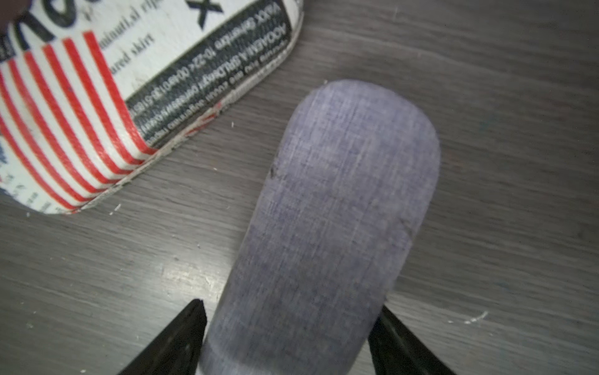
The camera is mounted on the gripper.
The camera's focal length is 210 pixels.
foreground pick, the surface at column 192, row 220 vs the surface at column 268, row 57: The surface at column 268, row 57
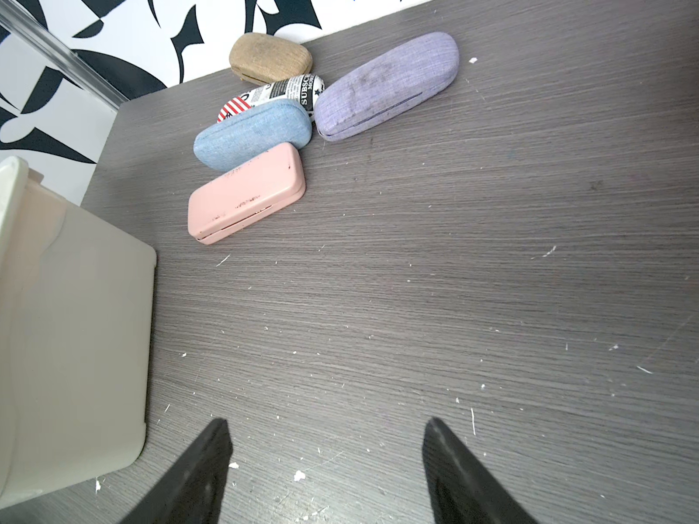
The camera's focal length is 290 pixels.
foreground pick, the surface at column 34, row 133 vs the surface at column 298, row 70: The surface at column 298, row 70
